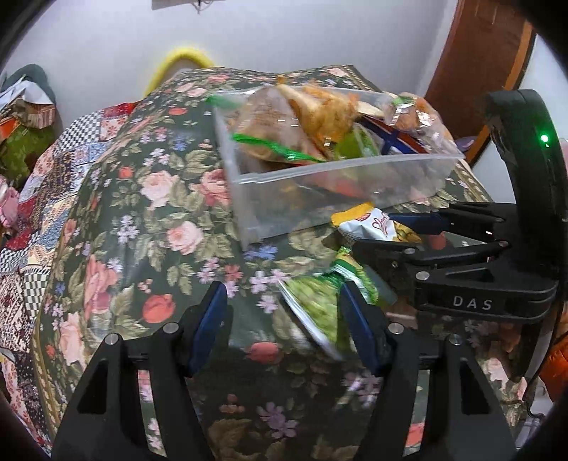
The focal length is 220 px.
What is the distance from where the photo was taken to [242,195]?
12.3cm

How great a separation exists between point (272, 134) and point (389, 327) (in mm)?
131

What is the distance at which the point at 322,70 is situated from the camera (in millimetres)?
481

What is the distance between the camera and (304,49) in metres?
1.057

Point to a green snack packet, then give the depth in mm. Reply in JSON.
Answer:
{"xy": [316, 312], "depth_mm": 131}

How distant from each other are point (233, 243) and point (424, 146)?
0.235 meters

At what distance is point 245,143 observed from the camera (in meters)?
0.123

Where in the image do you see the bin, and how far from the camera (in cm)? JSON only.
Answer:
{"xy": [319, 199], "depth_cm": 15.5}

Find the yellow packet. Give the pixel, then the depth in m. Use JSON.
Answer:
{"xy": [376, 226], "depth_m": 0.144}

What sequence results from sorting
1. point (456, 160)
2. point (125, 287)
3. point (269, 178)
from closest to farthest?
point (269, 178)
point (125, 287)
point (456, 160)

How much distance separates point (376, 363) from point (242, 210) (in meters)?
0.111

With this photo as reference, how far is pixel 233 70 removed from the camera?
0.513 meters

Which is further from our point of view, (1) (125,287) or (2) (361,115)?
(2) (361,115)

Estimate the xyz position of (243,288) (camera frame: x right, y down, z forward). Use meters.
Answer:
(-0.031, 0.044, 0.157)

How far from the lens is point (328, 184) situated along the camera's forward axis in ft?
0.471

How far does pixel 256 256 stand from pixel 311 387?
108mm

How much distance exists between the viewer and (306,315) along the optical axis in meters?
0.132

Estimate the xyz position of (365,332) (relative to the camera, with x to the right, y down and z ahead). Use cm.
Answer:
(3.2, 4.1, 7.5)

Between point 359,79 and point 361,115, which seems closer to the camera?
point 361,115

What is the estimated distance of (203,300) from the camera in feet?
0.304

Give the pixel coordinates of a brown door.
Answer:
[478, 63]

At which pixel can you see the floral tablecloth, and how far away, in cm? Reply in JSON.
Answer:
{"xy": [149, 219], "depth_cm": 18.2}
